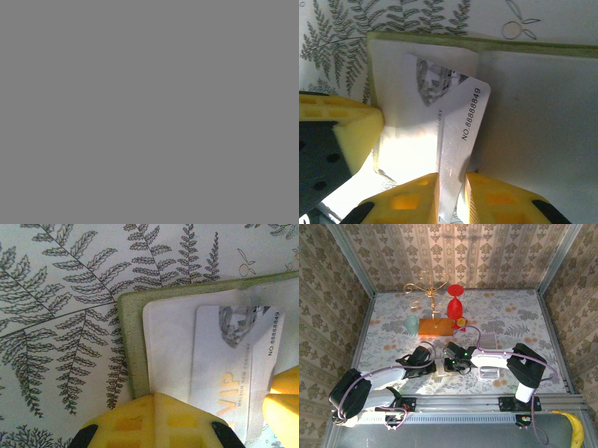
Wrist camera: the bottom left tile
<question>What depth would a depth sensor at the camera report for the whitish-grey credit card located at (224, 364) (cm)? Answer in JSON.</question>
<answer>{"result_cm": 9.7}</answer>
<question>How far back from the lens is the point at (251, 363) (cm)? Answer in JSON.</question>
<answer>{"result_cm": 10.1}</answer>
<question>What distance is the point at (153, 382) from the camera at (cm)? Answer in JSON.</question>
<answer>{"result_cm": 8.8}</answer>
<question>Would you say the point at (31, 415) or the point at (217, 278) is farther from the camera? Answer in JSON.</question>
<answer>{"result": "point at (217, 278)"}</answer>
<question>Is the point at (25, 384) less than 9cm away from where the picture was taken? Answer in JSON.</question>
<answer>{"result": true}</answer>
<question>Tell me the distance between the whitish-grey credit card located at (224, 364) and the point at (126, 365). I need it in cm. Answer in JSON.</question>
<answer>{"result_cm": 5.2}</answer>
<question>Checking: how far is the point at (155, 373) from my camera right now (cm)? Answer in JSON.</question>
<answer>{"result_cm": 8.7}</answer>
